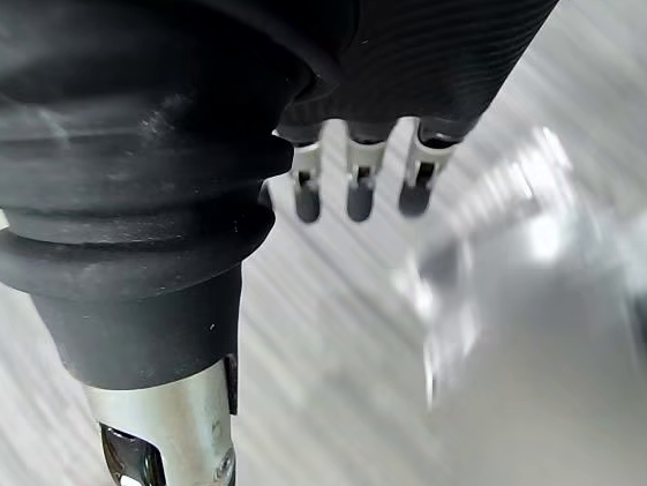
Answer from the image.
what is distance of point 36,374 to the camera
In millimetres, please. 841 millimeters
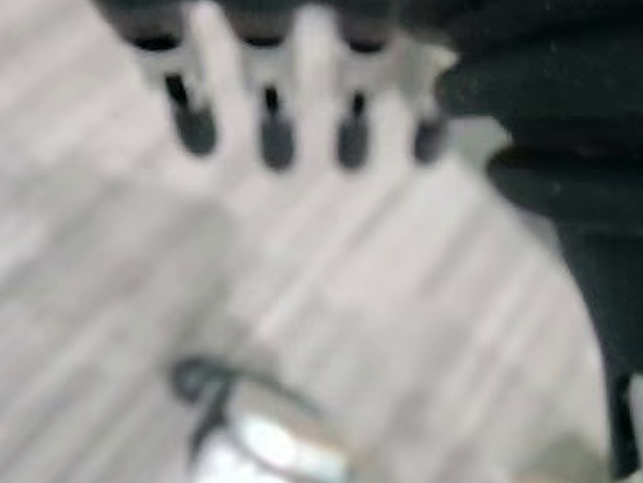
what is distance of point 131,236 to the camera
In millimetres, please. 545 millimeters
